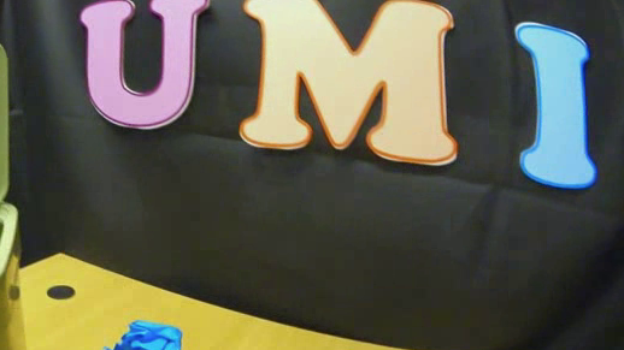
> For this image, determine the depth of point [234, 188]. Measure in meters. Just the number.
0.655
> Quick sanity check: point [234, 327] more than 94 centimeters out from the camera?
Nope.
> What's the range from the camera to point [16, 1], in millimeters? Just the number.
705
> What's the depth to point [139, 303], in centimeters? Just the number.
58.6
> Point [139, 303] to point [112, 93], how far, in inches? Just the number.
17.5
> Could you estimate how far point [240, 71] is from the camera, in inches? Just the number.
25.0
